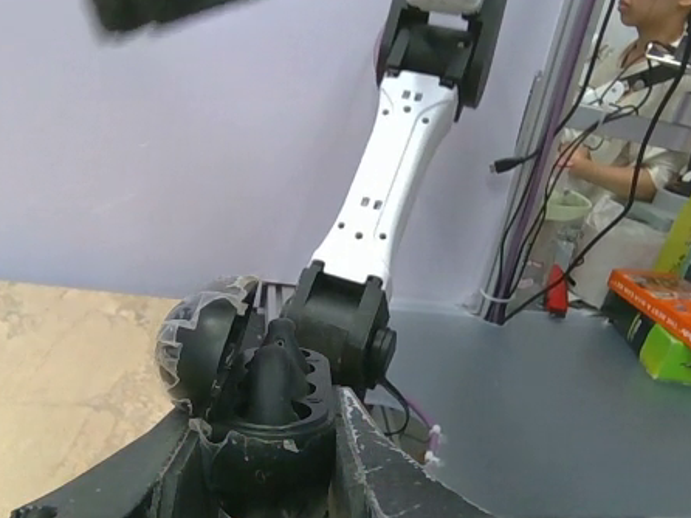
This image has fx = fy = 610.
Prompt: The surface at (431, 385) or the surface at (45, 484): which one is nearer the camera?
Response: the surface at (45, 484)

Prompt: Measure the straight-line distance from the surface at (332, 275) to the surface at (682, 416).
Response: roughly 44.9 cm

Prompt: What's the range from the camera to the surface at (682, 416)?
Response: roughly 65.8 cm

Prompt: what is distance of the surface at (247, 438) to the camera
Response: roughly 10.0 cm

